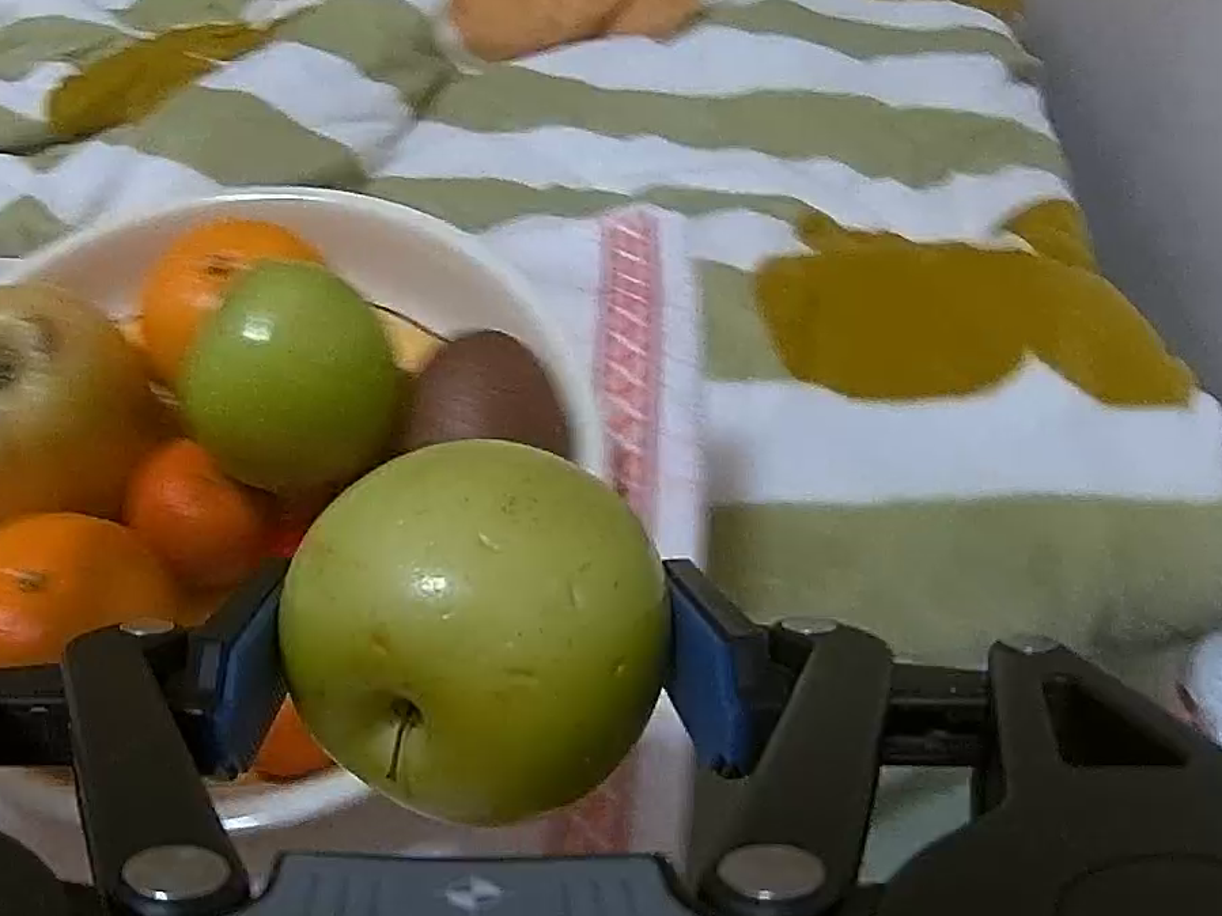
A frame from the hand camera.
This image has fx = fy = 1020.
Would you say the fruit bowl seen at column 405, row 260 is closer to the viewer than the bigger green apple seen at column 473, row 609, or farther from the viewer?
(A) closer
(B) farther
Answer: B
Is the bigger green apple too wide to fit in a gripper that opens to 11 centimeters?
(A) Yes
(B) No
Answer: B
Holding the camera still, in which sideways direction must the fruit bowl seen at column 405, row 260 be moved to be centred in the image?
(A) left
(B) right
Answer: B
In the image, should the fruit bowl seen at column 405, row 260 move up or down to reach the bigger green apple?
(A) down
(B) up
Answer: A
